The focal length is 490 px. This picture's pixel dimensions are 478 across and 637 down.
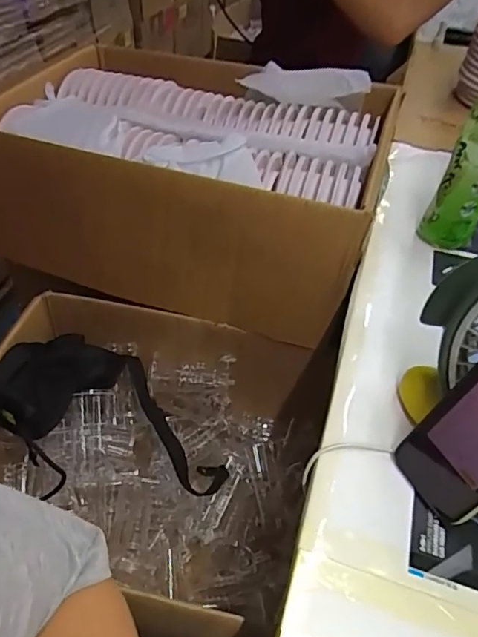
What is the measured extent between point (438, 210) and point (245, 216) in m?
0.24

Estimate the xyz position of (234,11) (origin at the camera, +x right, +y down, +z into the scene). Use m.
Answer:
(-0.045, -1.157, 2.074)

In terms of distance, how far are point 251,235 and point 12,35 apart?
4.123 feet

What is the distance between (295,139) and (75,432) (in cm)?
57.3

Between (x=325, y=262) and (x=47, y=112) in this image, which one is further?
(x=47, y=112)

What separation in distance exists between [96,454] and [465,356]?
517 mm

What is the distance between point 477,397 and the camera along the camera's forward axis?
382 mm

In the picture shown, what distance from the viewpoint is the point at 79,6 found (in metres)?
1.72

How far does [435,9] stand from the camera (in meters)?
0.84

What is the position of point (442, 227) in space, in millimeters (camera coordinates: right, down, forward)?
(247, -105, 670)

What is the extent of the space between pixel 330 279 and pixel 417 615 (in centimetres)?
41.0

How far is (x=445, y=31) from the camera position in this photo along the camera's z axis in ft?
4.03

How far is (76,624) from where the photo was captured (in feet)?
0.79

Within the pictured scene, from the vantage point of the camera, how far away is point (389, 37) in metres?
0.88

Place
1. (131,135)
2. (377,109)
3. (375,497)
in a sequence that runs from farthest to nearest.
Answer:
(377,109) > (131,135) > (375,497)

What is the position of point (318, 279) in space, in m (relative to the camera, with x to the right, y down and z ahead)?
(0.098, -0.043, 0.671)

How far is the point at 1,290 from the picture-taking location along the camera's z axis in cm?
138.4

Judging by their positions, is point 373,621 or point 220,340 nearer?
point 373,621

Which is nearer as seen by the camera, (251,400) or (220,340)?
(220,340)

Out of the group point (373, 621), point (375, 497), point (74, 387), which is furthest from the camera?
point (74, 387)

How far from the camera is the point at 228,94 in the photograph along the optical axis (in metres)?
0.92

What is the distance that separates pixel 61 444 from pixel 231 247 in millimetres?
375

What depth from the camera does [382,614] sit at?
1.137 feet
